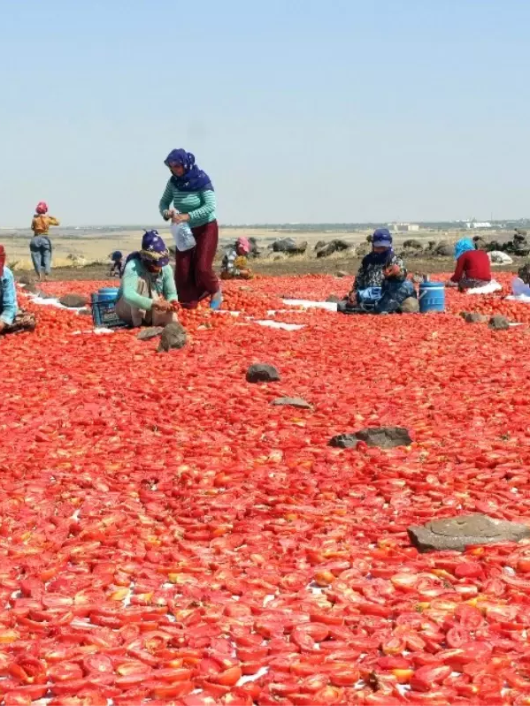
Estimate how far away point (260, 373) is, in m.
10.516
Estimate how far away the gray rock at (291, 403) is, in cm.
925.0
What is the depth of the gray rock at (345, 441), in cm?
775.8
